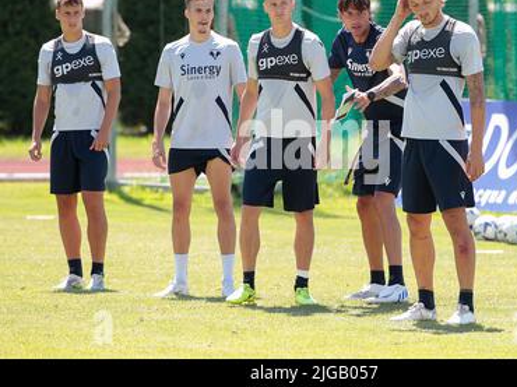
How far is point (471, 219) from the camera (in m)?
17.172
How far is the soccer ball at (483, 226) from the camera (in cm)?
1678.1
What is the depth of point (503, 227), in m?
16.562
